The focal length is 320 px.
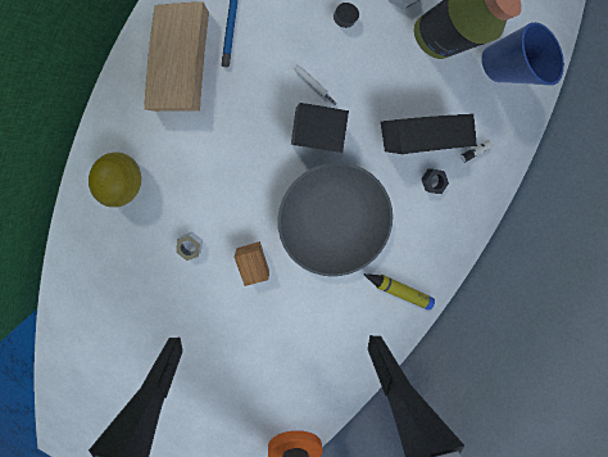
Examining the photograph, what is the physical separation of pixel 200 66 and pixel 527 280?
0.628 meters

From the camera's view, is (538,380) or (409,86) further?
(538,380)

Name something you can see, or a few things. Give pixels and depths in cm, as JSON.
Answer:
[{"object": "plug", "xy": [313, 84], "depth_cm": 29.6}, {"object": "block", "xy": [252, 263], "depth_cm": 32.1}, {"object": "ball", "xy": [114, 180], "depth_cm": 25.9}, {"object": "nut", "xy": [184, 250], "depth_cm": 33.1}, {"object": "marker", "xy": [402, 290], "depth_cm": 35.9}, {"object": "bowl", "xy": [335, 218], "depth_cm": 34.1}]

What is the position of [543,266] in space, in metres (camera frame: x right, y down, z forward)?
(0.449, 0.064, 0.483)

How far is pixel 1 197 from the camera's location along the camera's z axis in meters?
0.473

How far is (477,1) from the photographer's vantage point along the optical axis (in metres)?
0.190

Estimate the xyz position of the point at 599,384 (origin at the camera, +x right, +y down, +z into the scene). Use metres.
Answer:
(0.424, 0.209, 0.278)

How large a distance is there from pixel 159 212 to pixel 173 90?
0.133 m

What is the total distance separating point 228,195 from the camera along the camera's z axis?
1.074 feet

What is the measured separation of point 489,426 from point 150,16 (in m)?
0.757

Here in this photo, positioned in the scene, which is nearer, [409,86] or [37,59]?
[409,86]

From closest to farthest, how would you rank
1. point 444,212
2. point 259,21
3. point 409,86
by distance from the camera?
point 259,21, point 409,86, point 444,212

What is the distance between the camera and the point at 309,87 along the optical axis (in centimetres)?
30.4

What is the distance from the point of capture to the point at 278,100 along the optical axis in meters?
0.305

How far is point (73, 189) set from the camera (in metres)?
0.305

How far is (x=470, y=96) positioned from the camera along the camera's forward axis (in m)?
0.319

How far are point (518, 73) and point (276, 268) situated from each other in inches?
13.46

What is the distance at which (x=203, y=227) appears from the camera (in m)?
0.334
